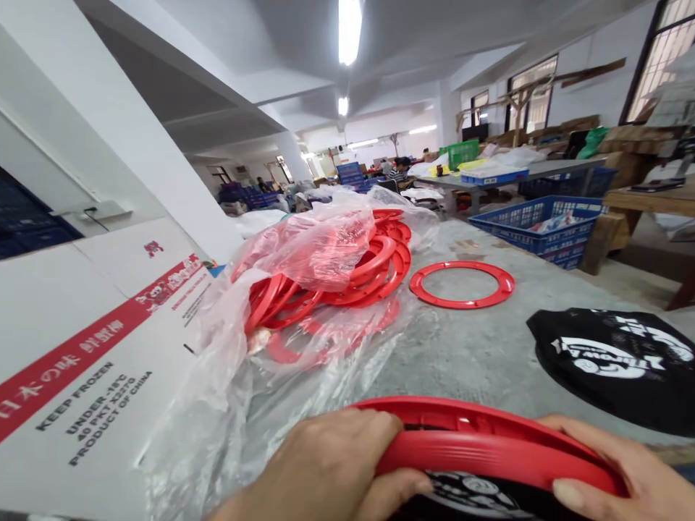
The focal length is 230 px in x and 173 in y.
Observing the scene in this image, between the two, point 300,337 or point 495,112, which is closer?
point 300,337

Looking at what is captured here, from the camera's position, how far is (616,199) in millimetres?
1071

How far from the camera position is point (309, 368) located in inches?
19.20

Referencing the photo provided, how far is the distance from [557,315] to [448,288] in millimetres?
262

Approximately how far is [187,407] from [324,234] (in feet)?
1.90

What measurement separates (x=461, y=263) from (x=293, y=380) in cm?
67.6

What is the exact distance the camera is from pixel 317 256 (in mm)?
656

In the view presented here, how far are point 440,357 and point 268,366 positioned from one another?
40.7 cm

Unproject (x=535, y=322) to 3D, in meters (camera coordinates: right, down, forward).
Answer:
(0.425, 0.186, 0.492)

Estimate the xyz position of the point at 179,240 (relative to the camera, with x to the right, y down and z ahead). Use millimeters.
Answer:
(-466, -75, 661)

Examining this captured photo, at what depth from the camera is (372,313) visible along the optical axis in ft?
1.94

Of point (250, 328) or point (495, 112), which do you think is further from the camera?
point (495, 112)

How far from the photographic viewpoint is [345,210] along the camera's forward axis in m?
0.90

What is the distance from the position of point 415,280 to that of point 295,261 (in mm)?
401

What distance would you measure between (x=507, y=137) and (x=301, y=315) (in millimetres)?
4995

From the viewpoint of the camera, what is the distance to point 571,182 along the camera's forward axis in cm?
253.8

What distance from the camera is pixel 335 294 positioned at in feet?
2.41

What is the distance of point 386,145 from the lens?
5673 millimetres

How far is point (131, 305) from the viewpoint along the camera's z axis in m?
0.46

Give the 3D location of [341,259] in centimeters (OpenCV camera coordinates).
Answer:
(-1.5, -0.3, 64.7)
